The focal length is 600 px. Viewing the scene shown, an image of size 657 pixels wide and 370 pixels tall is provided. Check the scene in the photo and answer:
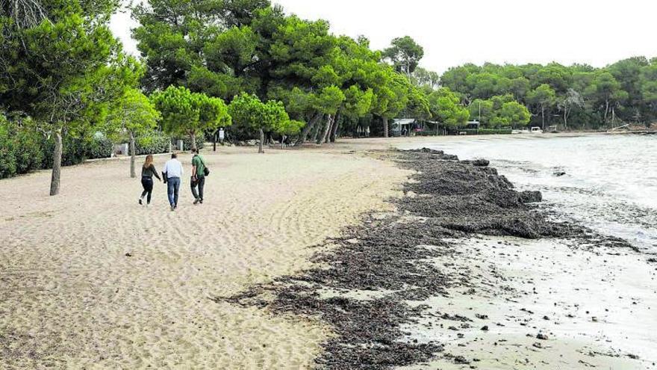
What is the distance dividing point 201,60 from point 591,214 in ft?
139

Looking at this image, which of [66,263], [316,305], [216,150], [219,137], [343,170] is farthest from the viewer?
[219,137]

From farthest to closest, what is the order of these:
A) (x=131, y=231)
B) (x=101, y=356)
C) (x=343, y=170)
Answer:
(x=343, y=170) > (x=131, y=231) > (x=101, y=356)

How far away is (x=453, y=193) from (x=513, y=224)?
679cm

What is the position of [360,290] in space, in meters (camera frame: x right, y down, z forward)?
(0.51, 1.66, 9.47)

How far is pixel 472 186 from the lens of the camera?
23094 millimetres

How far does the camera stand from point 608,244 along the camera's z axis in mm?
13766

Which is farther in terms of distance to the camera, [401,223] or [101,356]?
[401,223]

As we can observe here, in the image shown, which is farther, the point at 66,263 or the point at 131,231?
the point at 131,231

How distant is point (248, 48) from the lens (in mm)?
53500

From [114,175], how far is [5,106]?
2064 cm

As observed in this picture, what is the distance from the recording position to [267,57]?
56.2 meters

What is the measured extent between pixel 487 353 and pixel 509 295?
2.72 metres

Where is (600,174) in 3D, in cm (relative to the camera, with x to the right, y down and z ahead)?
(1581, -61, 3491)

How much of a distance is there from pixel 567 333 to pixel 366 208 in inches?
397

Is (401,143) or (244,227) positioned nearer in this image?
(244,227)

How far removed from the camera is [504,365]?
660cm

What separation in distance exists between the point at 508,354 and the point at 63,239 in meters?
9.56

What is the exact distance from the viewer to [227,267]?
10.6 metres

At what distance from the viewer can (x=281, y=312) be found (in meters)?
8.27

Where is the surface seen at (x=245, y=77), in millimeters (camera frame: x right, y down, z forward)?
(-7841, -10126, 56594)

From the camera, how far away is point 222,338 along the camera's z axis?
7.27 m

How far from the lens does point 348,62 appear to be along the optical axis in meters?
59.0
